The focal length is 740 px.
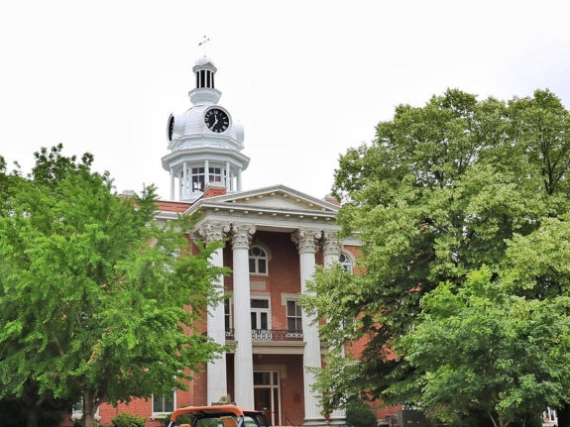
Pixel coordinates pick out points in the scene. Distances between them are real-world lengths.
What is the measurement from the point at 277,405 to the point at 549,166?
20278mm

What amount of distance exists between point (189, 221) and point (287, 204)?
41.2 feet

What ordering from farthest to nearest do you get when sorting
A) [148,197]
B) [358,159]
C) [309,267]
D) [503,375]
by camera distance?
[309,267]
[358,159]
[148,197]
[503,375]

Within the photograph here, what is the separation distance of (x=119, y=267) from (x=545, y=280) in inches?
650

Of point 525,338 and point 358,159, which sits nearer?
point 525,338

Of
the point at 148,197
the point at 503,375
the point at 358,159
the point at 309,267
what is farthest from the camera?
the point at 309,267

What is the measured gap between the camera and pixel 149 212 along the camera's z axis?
96.5ft

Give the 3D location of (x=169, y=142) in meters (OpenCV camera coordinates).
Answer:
(-9.83, -6.04, 62.11)

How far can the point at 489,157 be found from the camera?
32259mm

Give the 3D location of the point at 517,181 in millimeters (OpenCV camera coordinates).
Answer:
(9782, -1328, 31503)

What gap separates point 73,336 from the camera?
2688 centimetres

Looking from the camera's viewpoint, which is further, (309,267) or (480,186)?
(309,267)

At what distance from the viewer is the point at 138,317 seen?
83.6ft

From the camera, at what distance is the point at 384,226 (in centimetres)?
3067

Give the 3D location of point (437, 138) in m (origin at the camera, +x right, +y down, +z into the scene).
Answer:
(6.91, -3.41, 33.87)

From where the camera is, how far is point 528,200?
97.2 ft

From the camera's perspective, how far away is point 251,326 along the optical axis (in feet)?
140

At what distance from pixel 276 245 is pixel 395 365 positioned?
13403 millimetres

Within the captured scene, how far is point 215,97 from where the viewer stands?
61656mm

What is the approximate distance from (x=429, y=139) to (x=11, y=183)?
19.8 meters

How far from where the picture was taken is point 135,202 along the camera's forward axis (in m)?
30.4

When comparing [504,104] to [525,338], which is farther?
[504,104]

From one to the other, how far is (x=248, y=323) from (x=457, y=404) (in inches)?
850
